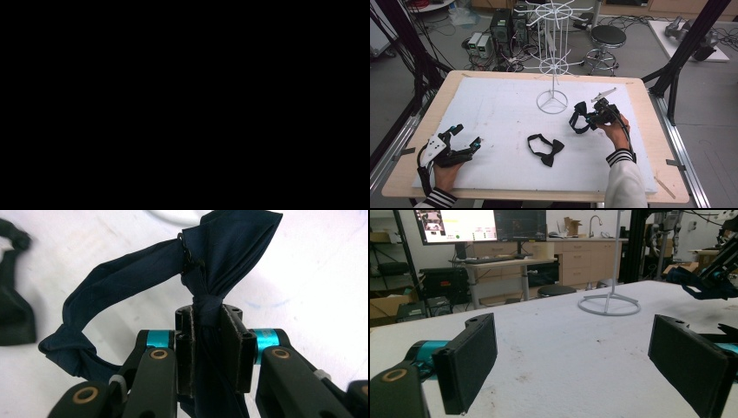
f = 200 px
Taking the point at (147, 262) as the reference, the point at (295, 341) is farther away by 66 millimeters.
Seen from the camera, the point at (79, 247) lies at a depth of 189 millimeters.
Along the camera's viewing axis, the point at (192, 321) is 86 millimeters out.
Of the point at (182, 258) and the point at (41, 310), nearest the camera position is the point at (182, 258).
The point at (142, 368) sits 62 millimeters from the camera.
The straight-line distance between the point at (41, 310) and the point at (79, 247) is 67 millimeters.
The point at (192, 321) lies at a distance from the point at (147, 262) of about 34 millimeters.
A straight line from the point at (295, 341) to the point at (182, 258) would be 119 millimeters long.
